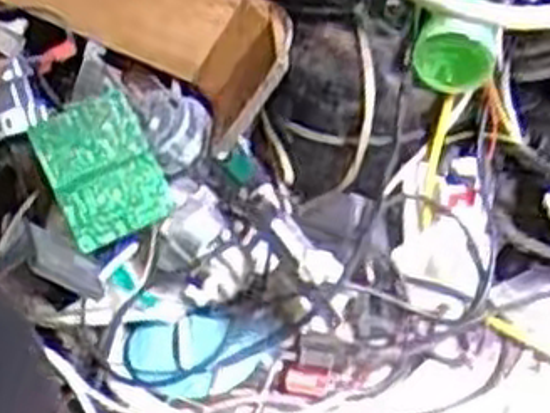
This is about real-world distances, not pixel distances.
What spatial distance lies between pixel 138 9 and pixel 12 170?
0.19 metres

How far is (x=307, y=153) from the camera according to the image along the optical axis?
3.721 ft

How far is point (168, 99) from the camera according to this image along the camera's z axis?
1.10 metres

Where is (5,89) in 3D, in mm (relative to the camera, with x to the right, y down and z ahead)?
(-239, -104, 1038)

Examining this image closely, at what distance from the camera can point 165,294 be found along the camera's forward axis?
1070 mm

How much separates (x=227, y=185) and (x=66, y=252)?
0.17m

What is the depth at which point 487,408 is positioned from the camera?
104.6 cm

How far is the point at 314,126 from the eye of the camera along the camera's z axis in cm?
111.1

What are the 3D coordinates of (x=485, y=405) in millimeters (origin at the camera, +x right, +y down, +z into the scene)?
(174, 168, 1050)

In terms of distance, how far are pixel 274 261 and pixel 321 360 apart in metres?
0.10

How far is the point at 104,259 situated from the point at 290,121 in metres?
0.22

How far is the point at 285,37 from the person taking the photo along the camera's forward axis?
3.448 ft

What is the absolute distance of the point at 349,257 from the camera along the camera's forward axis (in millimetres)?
1131

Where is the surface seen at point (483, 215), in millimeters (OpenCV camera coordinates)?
(187, 8, 1133)

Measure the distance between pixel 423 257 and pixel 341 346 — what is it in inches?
4.92

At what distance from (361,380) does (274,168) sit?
0.21m

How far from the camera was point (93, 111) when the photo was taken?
1.05 meters

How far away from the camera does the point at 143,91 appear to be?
1.11 m
